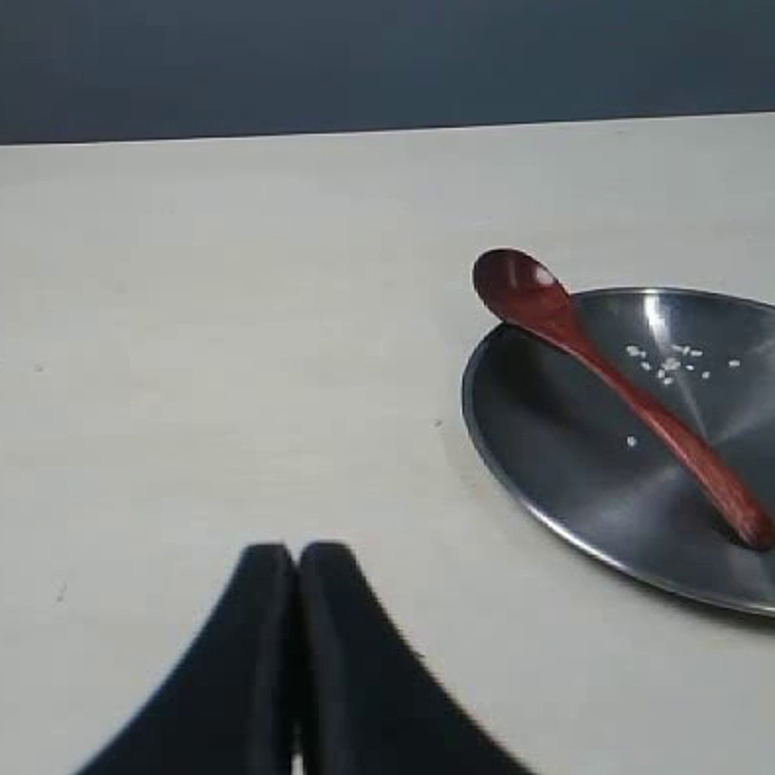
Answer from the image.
- How far off are the gripper fingertips from the spoon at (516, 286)?
- 34.7 cm
